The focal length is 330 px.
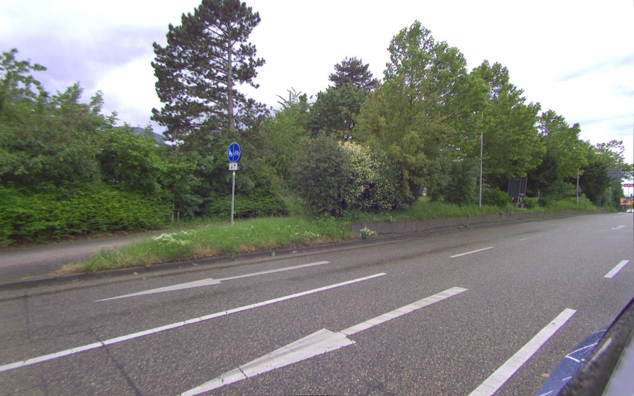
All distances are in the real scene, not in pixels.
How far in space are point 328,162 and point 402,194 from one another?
13.7ft

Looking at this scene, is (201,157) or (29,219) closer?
(29,219)

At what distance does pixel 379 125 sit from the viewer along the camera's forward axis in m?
16.0

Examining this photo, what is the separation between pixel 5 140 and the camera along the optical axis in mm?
9874

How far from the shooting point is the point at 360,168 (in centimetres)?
1277

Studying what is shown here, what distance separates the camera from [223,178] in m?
18.4

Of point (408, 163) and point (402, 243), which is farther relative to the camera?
point (408, 163)

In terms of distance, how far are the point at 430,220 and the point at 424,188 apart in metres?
2.85

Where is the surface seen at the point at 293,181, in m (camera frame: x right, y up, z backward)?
(-0.75, 0.47, -12.87)

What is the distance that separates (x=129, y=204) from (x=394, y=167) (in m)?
10.7

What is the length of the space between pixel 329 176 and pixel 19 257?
928 centimetres

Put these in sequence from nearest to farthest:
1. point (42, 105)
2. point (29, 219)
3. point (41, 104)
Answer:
point (29, 219) < point (41, 104) < point (42, 105)

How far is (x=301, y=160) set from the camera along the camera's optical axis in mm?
11574

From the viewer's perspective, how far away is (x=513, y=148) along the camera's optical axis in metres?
23.0

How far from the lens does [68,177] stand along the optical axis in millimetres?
10773

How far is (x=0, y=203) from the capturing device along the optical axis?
9.03 metres

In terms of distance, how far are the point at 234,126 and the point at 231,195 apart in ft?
17.4

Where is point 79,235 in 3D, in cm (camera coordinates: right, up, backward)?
(-797, -136, -1121)

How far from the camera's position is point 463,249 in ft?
32.3

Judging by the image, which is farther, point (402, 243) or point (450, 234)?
point (450, 234)

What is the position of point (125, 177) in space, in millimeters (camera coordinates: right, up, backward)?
(-8700, 770, -15225)

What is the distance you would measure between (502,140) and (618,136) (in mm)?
61741

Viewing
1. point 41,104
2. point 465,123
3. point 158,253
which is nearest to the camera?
point 158,253
